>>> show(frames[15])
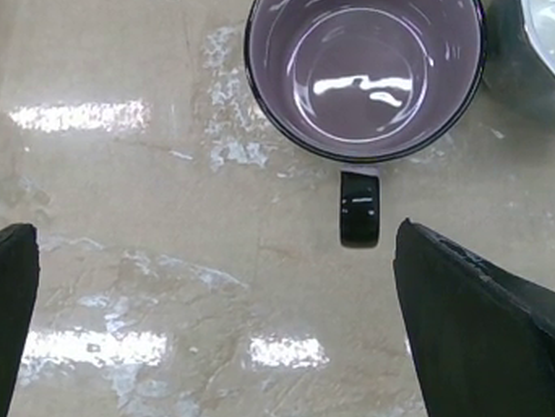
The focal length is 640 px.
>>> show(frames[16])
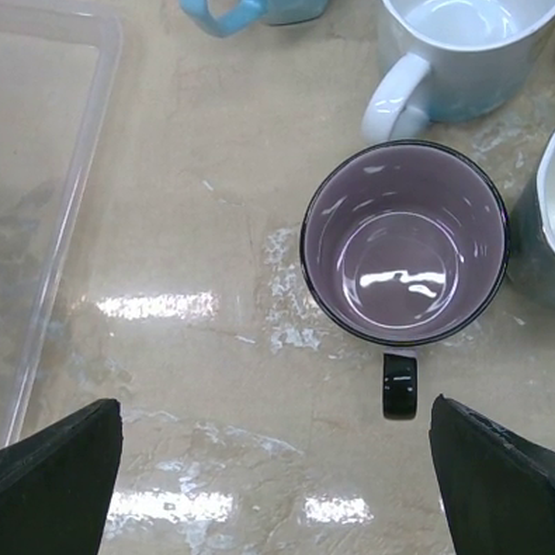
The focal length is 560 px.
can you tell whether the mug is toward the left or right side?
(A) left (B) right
(B)

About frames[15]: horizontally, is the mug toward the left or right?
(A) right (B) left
(A)

